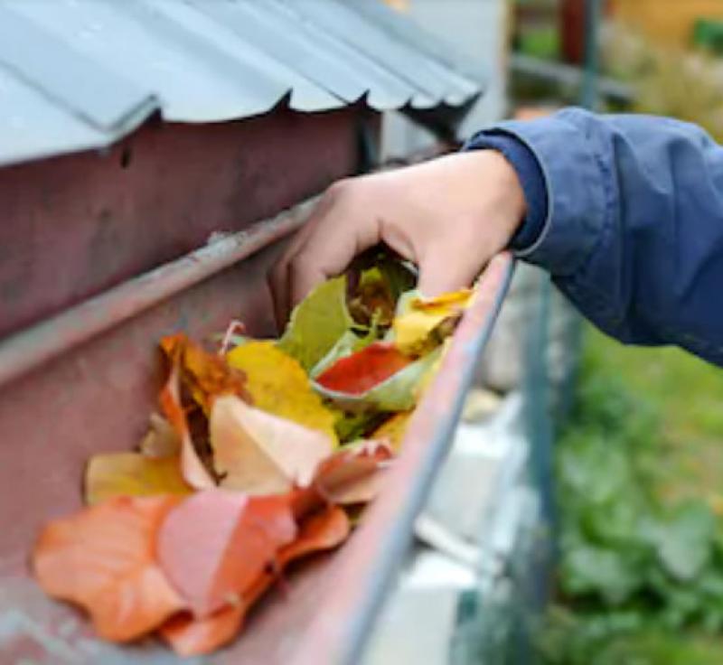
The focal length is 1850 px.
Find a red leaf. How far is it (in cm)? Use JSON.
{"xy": [110, 565], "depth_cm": 78.9}
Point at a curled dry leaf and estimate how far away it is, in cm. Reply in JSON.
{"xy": [236, 613], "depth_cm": 77.5}
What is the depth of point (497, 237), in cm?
111.9
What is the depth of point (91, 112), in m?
0.830
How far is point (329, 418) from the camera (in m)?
0.909
